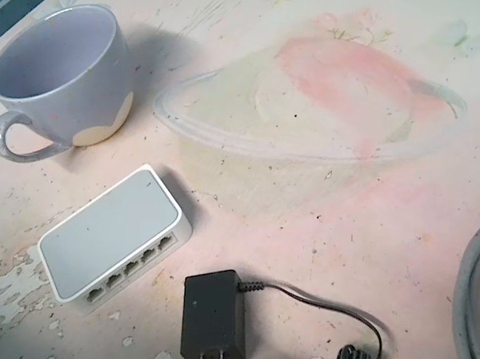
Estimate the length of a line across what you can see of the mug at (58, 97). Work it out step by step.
True span ~ 12.1 cm
Edges: (36, 24), (74, 146)
Span in the image = sqrt((74 - 36)**2 + (146 - 24)**2) = 128 px
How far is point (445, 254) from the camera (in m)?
0.305
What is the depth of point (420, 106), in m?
0.377
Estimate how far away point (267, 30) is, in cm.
48.2
